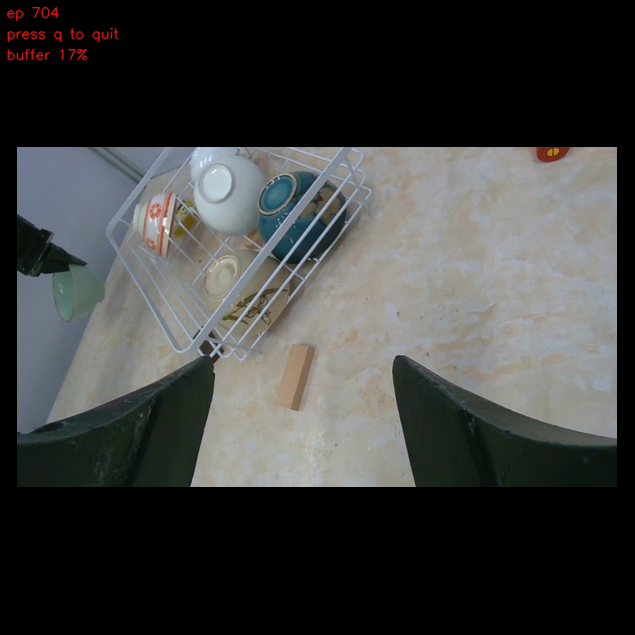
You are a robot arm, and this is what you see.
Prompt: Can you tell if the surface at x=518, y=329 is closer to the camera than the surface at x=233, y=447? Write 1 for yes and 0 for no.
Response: 1

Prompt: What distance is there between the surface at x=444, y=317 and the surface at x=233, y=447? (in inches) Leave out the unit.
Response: 11.6

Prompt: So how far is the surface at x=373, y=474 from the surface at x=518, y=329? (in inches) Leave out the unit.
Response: 7.5

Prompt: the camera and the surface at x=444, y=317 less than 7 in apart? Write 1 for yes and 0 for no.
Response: 0

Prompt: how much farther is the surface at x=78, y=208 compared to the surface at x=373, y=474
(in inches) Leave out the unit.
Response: 18.4

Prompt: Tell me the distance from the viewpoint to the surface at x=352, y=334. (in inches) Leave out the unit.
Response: 15.3

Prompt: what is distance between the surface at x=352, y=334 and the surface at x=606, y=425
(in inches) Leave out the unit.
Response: 9.1

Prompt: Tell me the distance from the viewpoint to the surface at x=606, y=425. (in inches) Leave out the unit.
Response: 9.8

